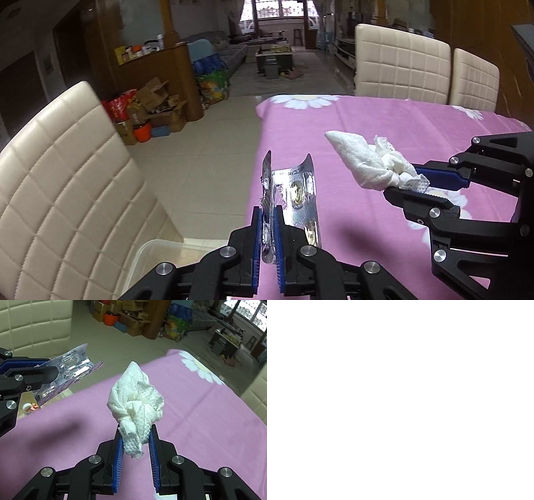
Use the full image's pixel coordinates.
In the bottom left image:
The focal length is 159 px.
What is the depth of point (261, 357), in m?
3.85
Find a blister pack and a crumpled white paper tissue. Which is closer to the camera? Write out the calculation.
Blister pack: pixel (76, 367), depth ≈ 15.4 cm
Crumpled white paper tissue: pixel (136, 397), depth ≈ 11.8 cm
Compare the depths: 11.8 < 15.4
Closer: crumpled white paper tissue
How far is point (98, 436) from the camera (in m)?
0.21
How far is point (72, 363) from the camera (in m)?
0.16
